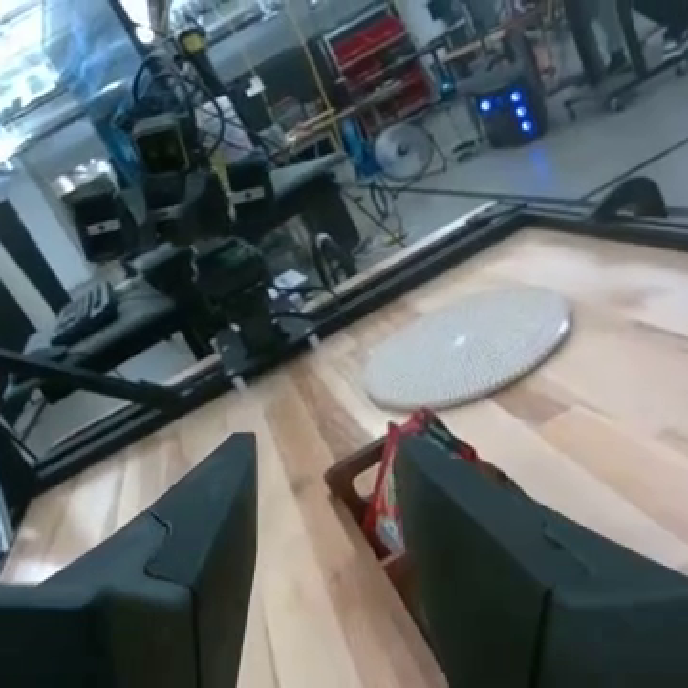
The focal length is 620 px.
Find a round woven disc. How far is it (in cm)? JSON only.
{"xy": [467, 350], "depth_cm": 56.1}
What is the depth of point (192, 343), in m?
1.144
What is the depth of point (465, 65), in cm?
463.2
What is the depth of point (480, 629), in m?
0.074
